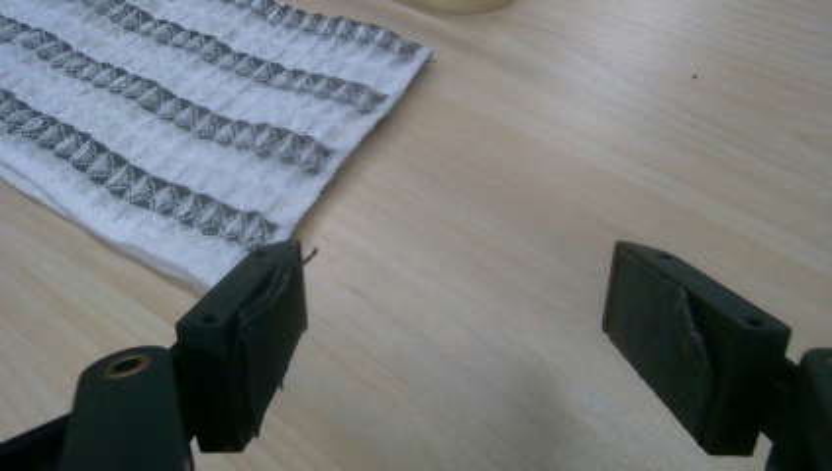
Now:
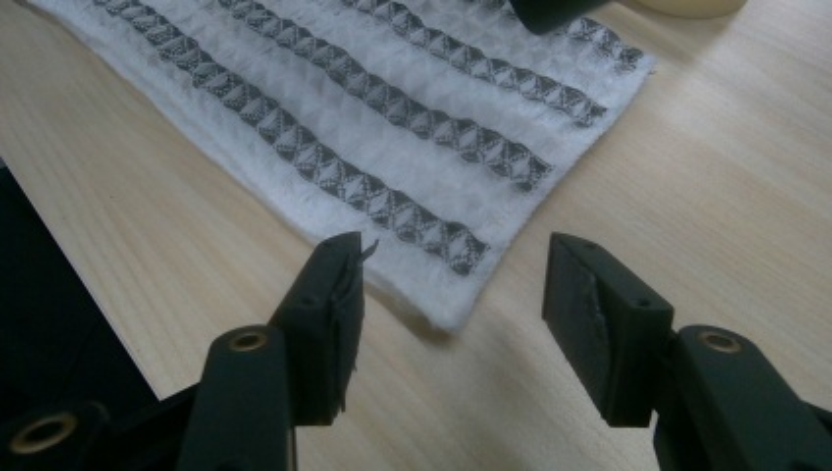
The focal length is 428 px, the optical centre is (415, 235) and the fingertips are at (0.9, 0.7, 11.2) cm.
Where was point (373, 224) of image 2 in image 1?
[181, 226]
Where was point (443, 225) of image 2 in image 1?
[243, 216]
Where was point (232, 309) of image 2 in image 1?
[56, 330]
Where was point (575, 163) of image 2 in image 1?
[360, 145]
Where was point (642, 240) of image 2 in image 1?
[425, 200]
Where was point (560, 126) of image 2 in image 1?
[345, 116]
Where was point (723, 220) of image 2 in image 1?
[499, 174]
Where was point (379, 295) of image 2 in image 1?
[182, 283]
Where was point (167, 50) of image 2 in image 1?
out of view
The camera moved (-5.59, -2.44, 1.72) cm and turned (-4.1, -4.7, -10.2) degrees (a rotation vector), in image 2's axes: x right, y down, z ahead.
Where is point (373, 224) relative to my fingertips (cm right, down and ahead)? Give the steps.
Match in image 1: (181, 226)
Lens distortion: small
Without the rotation = (181, 226) rotated by (4.1, 4.7, 10.2) degrees = (231, 159)
Shift in x = 231 - 373 = -142 px
Pixels from centre = 231 - 415 = -184 px
Depth = (focal length * move right - pixels from centre * move ahead) / shift = (428 * (-5.59) - (-184) * 1.72) / (-142) = (-2392.52 - (-316.48)) / (-142) = -2076.04 / (-142) = 14.6 cm
Right of the camera = (x - centre x) * depth / focal length = (373 - 415) * 14.6 / 428 = -1.4 cm
Down from the camera = (y - centre y) * depth / focal length = (224 - 235) * 14.6 / 428 = -0.4 cm
From the fingertips = (right, down, depth) - fingertips = (-1.4, -0.4, 14.6) - (0.9, 0.7, 11.2) = (-2.3, -1.1, 3.4) cm
Between the fingers? no
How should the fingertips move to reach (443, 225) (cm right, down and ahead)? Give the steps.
Match in image 1: (243, 216)
Lens distortion: small
Without the rotation = (243, 216) rotated by (4.1, 4.7, 10.2) degrees = (290, 160)
Shift in x = 290 - 443 = -153 px
Pixels from centre = 290 - 415 = -125 px
Depth = (focal length * move right - pixels from centre * move ahead) / shift = (428 * (-5.59) - (-125) * 1.72) / (-153) = (-2392.52 - (-215)) / (-153) = -2177.52 / (-153) = 14.2 cm
Right of the camera = (x - centre x) * depth / focal length = (443 - 415) * 14.2 / 428 = 0.9 cm
Down from the camera = (y - centre y) * depth / focal length = (225 - 235) * 14.2 / 428 = -0.3 cm
From the fingertips = (right, down, depth) - fingertips = (0.9, -0.3, 14.2) - (0.9, 0.7, 11.2) = (0.0, -1.0, 3.0) cm
Between the fingers? no
